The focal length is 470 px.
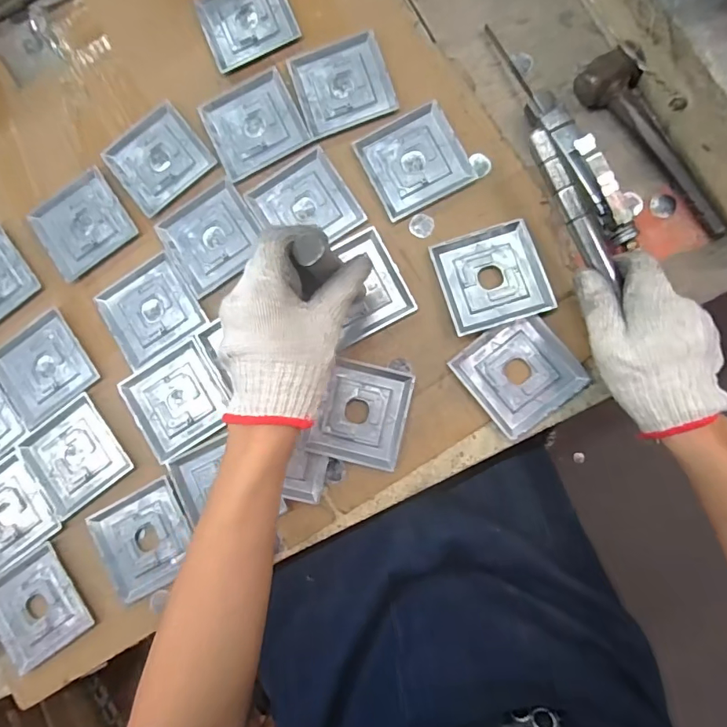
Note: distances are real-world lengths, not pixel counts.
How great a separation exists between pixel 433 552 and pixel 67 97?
1.938 ft

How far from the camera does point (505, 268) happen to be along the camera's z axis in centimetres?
42.7

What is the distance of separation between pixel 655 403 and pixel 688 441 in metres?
0.036

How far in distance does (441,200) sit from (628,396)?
0.233m

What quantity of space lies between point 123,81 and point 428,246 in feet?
1.199

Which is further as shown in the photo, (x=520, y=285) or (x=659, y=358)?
(x=520, y=285)

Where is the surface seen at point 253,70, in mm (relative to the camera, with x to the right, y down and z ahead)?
(-111, -298, 466)

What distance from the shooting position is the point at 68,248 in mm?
466

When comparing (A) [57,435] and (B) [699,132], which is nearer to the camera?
(B) [699,132]

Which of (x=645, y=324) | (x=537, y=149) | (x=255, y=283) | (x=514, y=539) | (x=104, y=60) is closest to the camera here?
(x=255, y=283)

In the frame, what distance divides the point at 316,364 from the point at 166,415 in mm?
201

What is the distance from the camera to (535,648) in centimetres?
40.4

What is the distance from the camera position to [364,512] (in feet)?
1.447

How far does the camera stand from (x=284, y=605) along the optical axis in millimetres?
475

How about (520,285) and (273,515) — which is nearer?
(273,515)

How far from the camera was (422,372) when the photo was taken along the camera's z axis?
0.436 meters

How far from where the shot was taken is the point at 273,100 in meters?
0.458

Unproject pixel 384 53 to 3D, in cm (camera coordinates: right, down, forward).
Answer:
(2.0, -30.3, 45.1)

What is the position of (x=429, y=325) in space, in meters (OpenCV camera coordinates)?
(0.061, -0.036, 0.437)

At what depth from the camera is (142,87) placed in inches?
18.69

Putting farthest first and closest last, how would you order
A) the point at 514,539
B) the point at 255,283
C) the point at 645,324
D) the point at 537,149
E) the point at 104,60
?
the point at 104,60 → the point at 514,539 → the point at 537,149 → the point at 645,324 → the point at 255,283

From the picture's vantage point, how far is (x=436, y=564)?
1.449 ft
